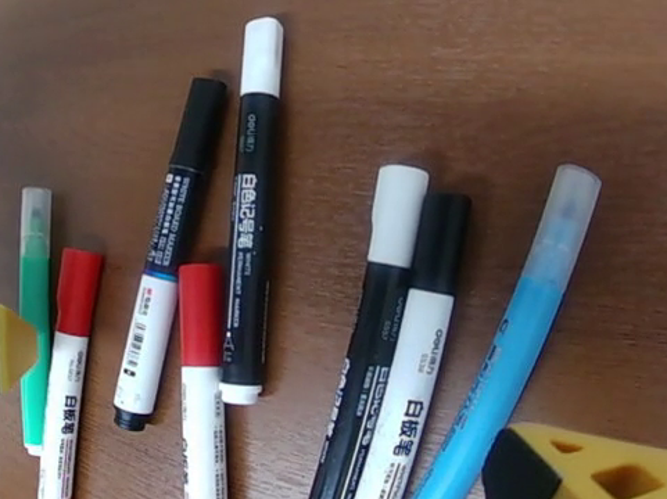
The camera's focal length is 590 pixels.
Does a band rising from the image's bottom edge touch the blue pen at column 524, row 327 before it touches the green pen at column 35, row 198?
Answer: yes
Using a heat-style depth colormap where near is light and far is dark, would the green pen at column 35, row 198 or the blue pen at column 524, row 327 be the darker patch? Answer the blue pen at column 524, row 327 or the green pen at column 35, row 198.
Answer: the green pen
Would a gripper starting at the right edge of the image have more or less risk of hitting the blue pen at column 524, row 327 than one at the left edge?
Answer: more
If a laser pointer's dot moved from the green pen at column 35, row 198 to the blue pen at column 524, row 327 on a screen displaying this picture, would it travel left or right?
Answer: right
